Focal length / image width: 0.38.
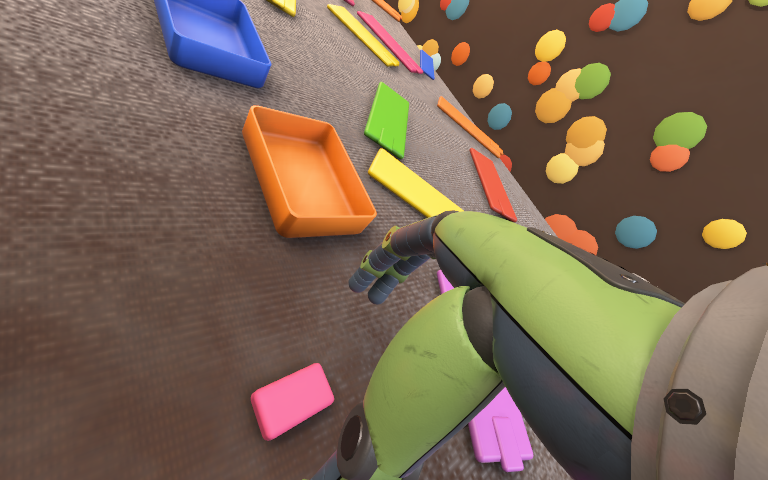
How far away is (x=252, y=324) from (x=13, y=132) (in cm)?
20.2

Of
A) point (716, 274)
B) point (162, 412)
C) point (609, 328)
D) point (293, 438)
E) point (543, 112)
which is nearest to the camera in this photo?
point (609, 328)

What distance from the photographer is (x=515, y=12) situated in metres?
1.096

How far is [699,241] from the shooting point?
801 mm

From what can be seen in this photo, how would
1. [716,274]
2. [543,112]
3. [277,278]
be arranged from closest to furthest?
[277,278]
[716,274]
[543,112]

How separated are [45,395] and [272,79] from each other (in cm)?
39.6

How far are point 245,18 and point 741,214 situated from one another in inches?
43.88

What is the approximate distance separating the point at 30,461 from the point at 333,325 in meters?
0.172

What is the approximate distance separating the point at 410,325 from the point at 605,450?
0.049 m

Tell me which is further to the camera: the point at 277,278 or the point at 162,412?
the point at 277,278

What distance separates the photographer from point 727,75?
751mm

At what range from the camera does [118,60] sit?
0.291 meters

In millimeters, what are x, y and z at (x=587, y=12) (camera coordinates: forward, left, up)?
(945, -615, 687)

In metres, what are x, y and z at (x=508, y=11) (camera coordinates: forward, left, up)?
(1.113, -0.443, 0.813)

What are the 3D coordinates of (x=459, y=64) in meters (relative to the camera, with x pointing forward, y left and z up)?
(1.257, -0.303, 0.705)

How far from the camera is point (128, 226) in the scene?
0.708ft

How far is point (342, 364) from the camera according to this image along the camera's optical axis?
0.250m

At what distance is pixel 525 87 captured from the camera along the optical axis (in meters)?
1.086

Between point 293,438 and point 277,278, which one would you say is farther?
point 277,278

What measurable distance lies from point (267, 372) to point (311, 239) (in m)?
0.128

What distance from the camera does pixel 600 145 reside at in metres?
0.933

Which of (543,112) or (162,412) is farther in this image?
(543,112)

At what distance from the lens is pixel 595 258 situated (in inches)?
2.92
